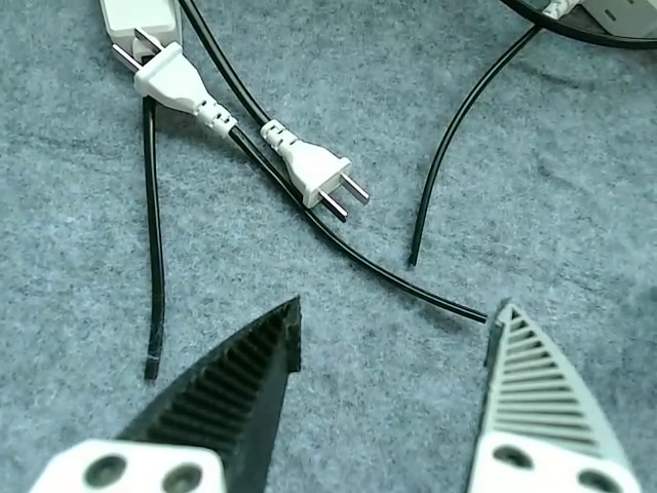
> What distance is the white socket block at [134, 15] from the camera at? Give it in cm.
18.6 centimetres
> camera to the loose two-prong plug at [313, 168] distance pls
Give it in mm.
184 millimetres
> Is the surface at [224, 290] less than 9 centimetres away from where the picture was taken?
no
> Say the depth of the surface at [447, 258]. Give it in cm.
19.3 centimetres
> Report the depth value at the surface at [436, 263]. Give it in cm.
19.2 centimetres
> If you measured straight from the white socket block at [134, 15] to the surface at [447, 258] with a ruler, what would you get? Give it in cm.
16.0 centimetres
